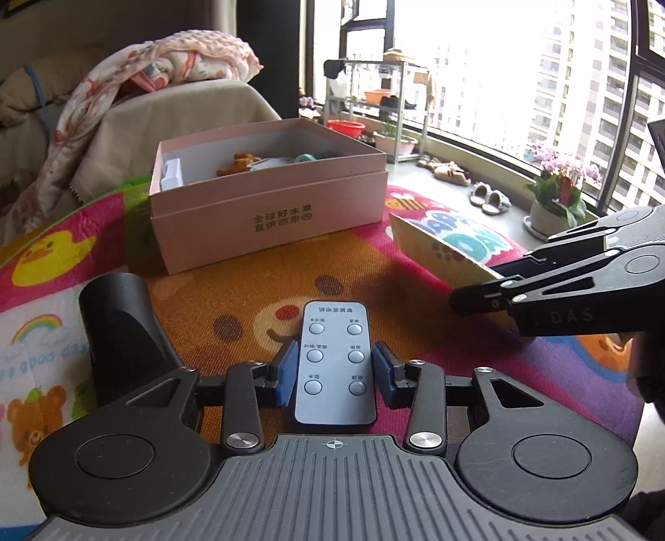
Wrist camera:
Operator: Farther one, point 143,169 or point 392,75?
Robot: Point 392,75
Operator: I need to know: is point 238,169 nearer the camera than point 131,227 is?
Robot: No
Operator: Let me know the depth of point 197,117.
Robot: 15.7 inches
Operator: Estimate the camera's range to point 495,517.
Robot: 1.4 inches
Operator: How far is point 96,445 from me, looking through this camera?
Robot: 1.9 inches
